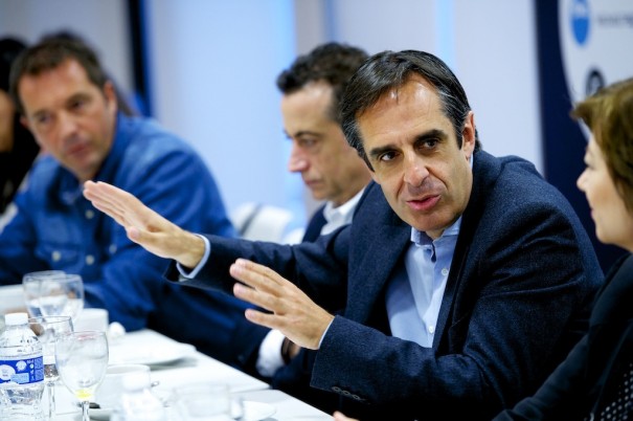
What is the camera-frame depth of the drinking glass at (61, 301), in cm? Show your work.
Edges: (72, 274), (72, 322)
Actual size across the view ≈ 7.0 cm
Size in the image = 322 − 274 = 48 px
Focal length ≈ 2180 px
Depth = focal length × actual size ÷ size in the image = 2180 × 7.0 ÷ 48 = 317.9 cm
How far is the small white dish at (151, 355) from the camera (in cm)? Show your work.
Edges: (109, 352), (192, 354)
Actual size across the view ≈ 12.1 cm
Size in the image = √((192 − 109)² + (354 − 352)²) = 83 px
Depth = focal length × actual size ÷ size in the image = 2180 × 12.1 ÷ 83 = 317.8 cm
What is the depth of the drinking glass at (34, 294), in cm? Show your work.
Edges: (56, 270), (32, 317)
Actual size across the view ≈ 7.7 cm
Size in the image = √((56 − 32)² + (317 − 270)²) = 53 px
Depth = focal length × actual size ÷ size in the image = 2180 × 7.7 ÷ 53 = 316.7 cm
